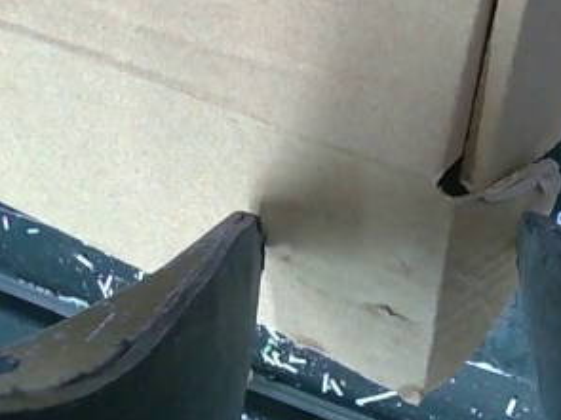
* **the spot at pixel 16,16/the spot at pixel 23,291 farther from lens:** the spot at pixel 23,291
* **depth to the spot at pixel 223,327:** 12.0 cm
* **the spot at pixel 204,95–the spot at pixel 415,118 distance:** 4.9 cm
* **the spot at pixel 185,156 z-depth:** 16.5 cm
